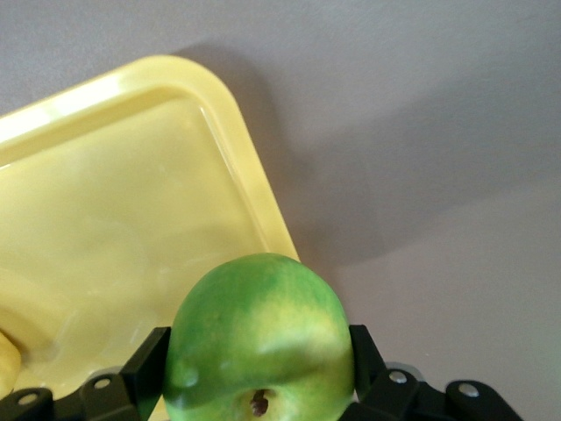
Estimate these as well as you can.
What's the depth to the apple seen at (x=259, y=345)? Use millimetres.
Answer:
Roughly 118 millimetres
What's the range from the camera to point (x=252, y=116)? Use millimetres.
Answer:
Roughly 204 millimetres
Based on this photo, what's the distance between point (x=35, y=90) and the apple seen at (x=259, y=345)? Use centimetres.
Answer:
Roughly 19.6 centimetres
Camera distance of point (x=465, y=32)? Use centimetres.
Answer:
Roughly 18.3 centimetres
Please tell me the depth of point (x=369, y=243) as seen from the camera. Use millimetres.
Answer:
Roughly 249 millimetres
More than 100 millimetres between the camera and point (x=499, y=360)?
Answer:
Yes
